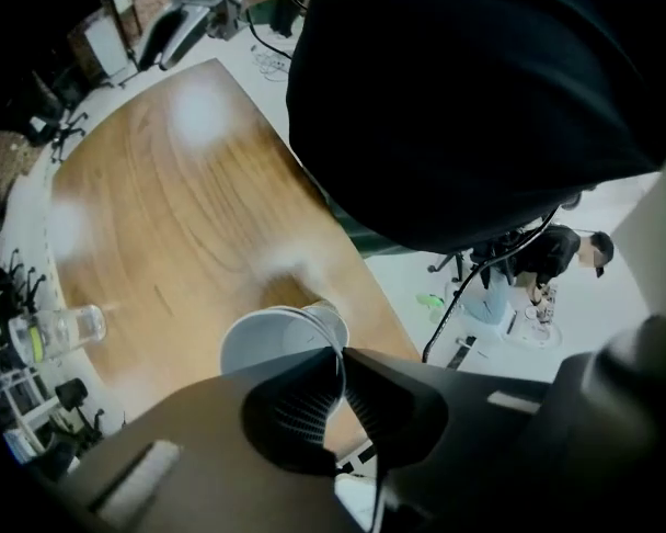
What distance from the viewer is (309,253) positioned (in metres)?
0.259

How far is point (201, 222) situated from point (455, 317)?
1943 millimetres

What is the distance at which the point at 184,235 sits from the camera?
0.204 m

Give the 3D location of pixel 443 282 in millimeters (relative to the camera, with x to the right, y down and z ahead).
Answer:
(1027, 150, 1360)

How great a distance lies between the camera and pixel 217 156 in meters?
0.222

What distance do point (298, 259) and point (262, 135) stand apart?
0.247 meters

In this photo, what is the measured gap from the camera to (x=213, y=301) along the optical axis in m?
0.212

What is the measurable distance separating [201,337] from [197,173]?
265 mm

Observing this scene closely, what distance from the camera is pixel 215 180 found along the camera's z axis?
221 millimetres

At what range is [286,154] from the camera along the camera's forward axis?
259 mm

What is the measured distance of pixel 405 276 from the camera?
1.239 metres

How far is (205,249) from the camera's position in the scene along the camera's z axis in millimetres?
214

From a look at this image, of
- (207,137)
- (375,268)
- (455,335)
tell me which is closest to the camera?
(207,137)

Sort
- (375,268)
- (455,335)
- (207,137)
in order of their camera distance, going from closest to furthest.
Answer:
(207,137)
(375,268)
(455,335)

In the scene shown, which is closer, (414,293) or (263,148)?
(263,148)

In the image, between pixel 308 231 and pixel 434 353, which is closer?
pixel 308 231

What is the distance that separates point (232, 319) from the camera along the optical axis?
21.9cm

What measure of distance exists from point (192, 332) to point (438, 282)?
1.645 m

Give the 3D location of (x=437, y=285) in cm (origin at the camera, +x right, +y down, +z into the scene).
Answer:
(94.8, 17.6, 133.6)

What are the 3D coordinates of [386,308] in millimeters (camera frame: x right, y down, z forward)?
(98, 79, 292)

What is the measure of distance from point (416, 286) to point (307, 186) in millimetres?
1278

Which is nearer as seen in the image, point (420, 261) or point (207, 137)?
point (207, 137)

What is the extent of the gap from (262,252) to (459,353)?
2038 mm
